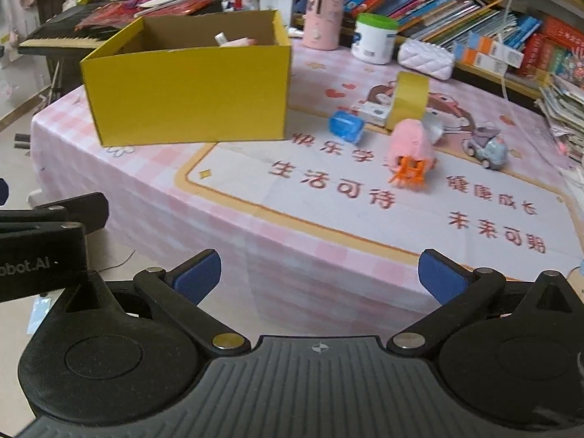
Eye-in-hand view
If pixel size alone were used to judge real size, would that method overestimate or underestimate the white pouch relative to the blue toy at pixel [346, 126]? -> underestimate
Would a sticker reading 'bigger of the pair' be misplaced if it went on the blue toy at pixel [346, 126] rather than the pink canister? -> yes
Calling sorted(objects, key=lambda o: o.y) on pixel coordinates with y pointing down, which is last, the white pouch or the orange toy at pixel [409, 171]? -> the orange toy
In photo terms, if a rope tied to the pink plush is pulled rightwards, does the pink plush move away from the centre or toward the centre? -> away from the centre
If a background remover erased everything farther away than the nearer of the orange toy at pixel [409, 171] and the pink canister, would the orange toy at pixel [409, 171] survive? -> yes
